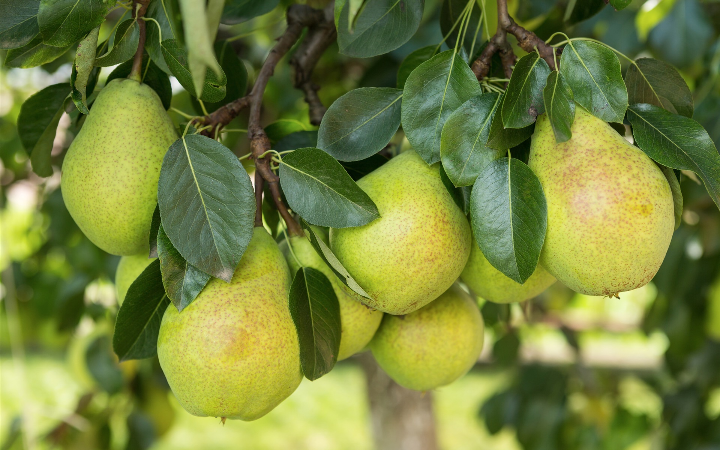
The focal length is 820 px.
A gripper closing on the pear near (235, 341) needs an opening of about 7.8 cm.
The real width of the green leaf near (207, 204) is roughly 5.0 cm.
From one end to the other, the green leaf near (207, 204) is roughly 7.8 cm.
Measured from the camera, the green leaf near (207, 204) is 42.9 cm away.
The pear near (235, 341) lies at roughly 43.0 cm from the camera.
